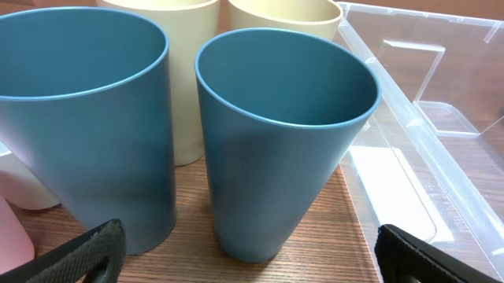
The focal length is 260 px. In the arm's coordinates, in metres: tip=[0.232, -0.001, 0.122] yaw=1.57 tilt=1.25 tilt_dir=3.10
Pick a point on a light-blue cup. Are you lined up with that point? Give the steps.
Light-blue cup: pixel (291, 93)
Going straight down, the gripper lands: below the image
Offset right in the image ≈ 0.028 m
Offset up in the image ≈ 0.107 m
Image right, in the arm's axes = (cos(yaw), sin(yaw)) = (cos(1.57), sin(1.57)) = (0.001, 1.000)
Image up, in the arm's axes = (-sin(yaw), cos(yaw)) = (-1.000, 0.001)
Move = offset right × image right + offset up × image up = 0.028 × (0.001, 1.000) + 0.107 × (-1.000, 0.001) = (-0.107, 0.028) m
New position = tip + move = (0.232, -0.001) + (-0.107, 0.028) = (0.125, 0.027) m
Distance to move = √((-0.107)² + 0.028²) = 0.111 m
Lined up (within 0.02 m)? 0.111 ≥ 0.02, so no
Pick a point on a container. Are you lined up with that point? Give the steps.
Container: pixel (422, 164)
Going straight down, the gripper lands: below the image
Offset right in the image ≈ 0.115 m
Offset up in the image ≈ 0.065 m
Image right, in the arm's axes = (cos(yaw), sin(yaw)) = (cos(1.57), sin(1.57)) = (0.001, 1.000)
Image up, in the arm's axes = (-sin(yaw), cos(yaw)) = (-1.000, 0.001)
Move = offset right × image right + offset up × image up = 0.115 × (0.001, 1.000) + 0.065 × (-1.000, 0.001) = (-0.065, 0.115) m
New position = tip + move = (0.232, -0.001) + (-0.065, 0.115) = (0.167, 0.114) m
Distance to move = √((-0.065)² + 0.115²) = 0.132 m
Lined up (within 0.02 m)? 0.132 ≥ 0.02, so no
